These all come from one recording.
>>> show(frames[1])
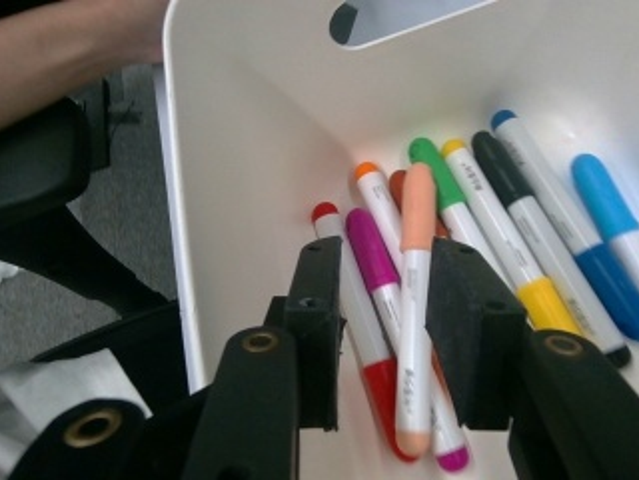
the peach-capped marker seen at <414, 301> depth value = 8.0 inches.
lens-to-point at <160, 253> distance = 42.9 inches.
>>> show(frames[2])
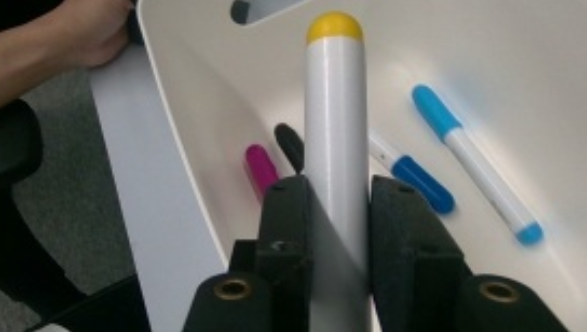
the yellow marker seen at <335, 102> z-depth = 4.5 inches.
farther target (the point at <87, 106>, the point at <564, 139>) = The point at <87, 106>.
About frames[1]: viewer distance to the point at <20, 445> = 12.7 inches.
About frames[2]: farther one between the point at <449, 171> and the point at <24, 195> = The point at <24, 195>.
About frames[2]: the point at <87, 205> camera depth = 47.2 inches.
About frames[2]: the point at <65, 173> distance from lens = 49.7 inches.
